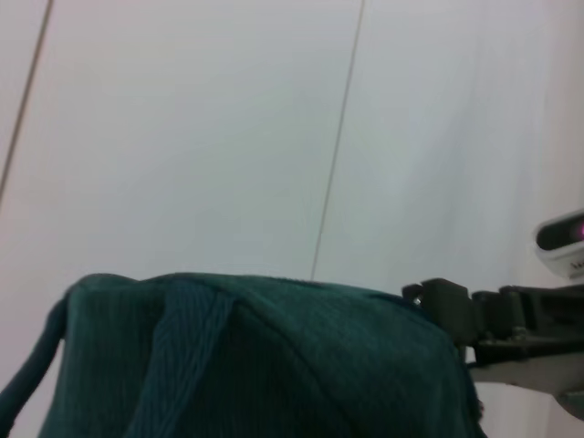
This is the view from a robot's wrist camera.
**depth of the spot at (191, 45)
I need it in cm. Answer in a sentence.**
Measured from the camera, the spot at (191, 45) is 52.5 centimeters away.

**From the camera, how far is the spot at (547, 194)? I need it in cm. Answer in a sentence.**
The spot at (547, 194) has a depth from the camera of 122.4 centimeters.

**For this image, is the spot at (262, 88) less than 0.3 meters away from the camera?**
no

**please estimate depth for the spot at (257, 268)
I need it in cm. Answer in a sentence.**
From where the picture was taken, the spot at (257, 268) is about 59.9 centimeters away.

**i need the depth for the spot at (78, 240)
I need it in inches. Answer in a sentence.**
The depth of the spot at (78, 240) is 17.9 inches.

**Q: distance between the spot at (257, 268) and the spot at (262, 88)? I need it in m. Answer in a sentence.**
A string stretched from the spot at (257, 268) to the spot at (262, 88) would measure 0.193 meters.

